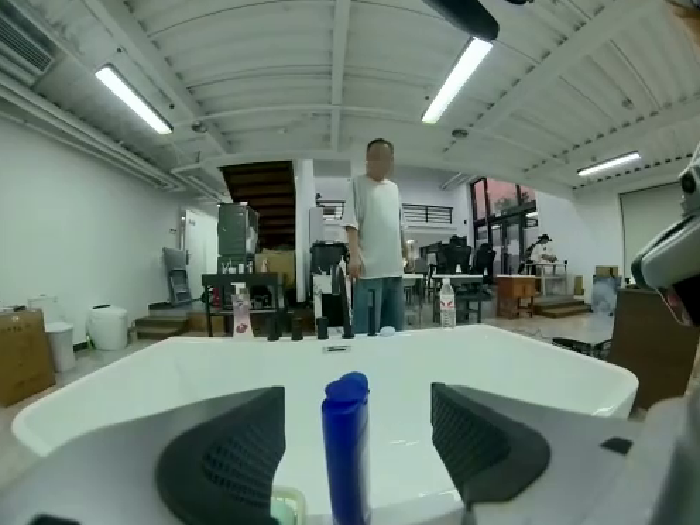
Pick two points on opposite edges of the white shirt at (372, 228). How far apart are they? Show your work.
Real size ≈ 70.9 cm
Opposite edges: (372, 179), (372, 277)
Size in the image = 277 - 179 = 98 px
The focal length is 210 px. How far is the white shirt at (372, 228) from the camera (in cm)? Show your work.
Depth = focal length × real size / size in the image = 210 × 70.9 / 98 = 151.9 cm
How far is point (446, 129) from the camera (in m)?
2.48
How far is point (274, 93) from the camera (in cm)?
181.4
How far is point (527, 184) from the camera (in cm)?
332.4
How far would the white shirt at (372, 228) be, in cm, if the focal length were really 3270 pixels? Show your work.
Depth = focal length × real size / size in the image = 3270 × 70.9 / 98 = 2365.7 cm
